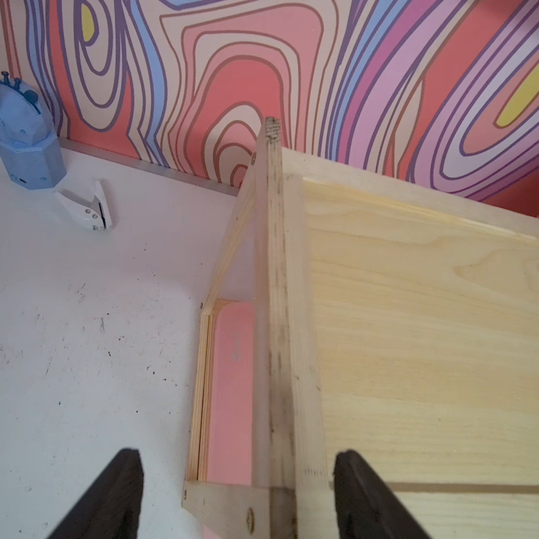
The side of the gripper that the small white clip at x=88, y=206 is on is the left.
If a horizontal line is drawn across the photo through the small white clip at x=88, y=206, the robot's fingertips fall below it.
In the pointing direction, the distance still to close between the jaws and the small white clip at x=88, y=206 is 32.4 centimetres.
